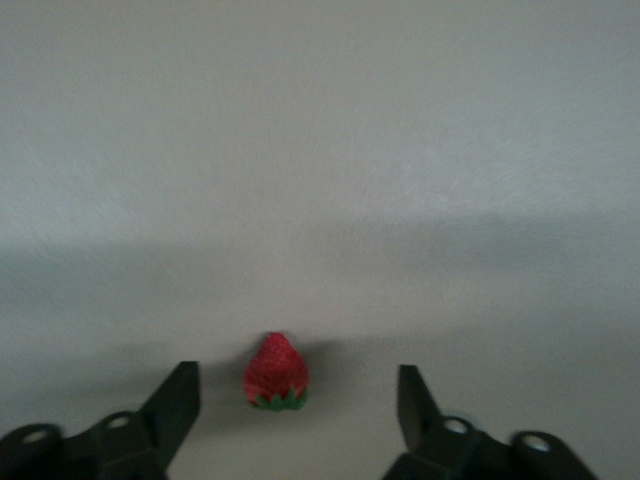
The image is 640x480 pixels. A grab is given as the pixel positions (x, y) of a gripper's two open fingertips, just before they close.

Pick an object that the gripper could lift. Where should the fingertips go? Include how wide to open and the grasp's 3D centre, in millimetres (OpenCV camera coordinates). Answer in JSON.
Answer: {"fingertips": [[223, 366], [330, 370]], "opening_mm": 52, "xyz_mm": [-23, 61, 191]}

